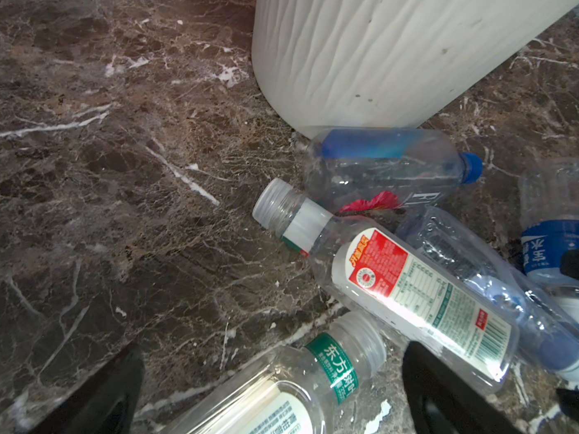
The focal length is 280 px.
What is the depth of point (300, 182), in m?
0.28
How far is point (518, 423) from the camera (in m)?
0.24
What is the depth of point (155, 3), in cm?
32.0
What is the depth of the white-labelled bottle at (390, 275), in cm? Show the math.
True size: about 5.5 cm
Opposite edges: (366, 311), (411, 247)
Size in pixels = sqrt((411 - 366)^2 + (311 - 247)^2) = 78 px
Distance from the camera = focal length * true size / size in pixels = 280 * 5.5 / 78 = 19.7 cm
